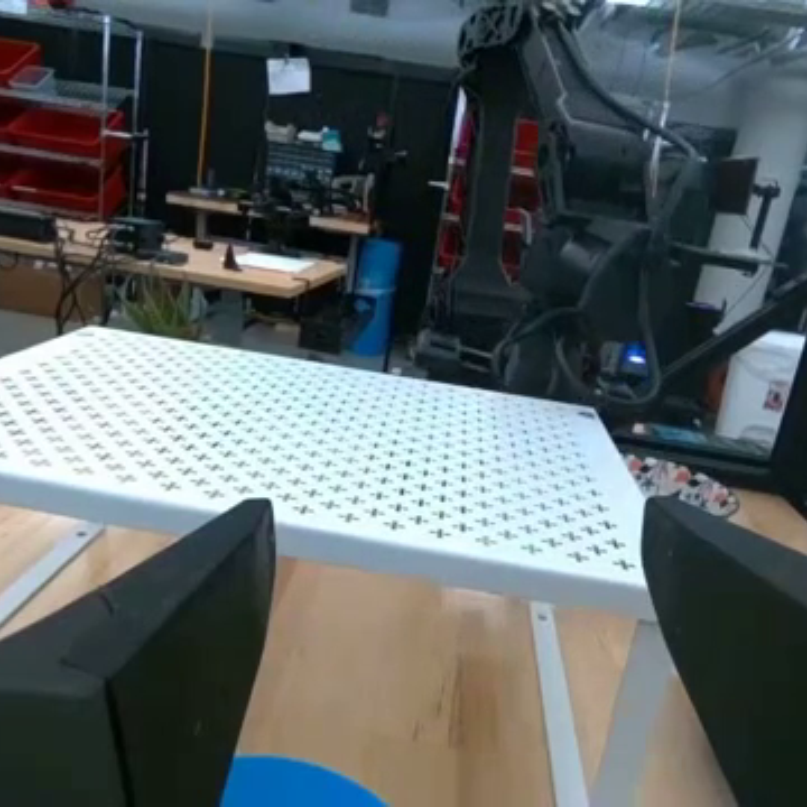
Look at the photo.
Question: Does the extended centerline of the gripper come within 4 cm of the white perforated board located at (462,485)?
Options: No | Yes
Answer: No

Question: What depth does the camera see the white perforated board at?
Options: 17.9 cm | 29.2 cm
Answer: 29.2 cm

